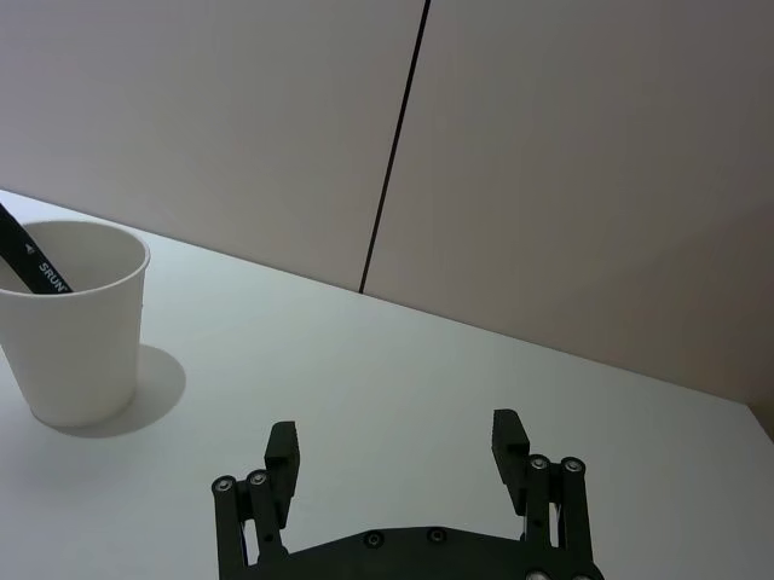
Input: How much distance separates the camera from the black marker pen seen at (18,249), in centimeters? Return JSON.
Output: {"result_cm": 27.3}
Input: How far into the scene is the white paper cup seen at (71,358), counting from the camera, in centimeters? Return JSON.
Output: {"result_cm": 26.6}
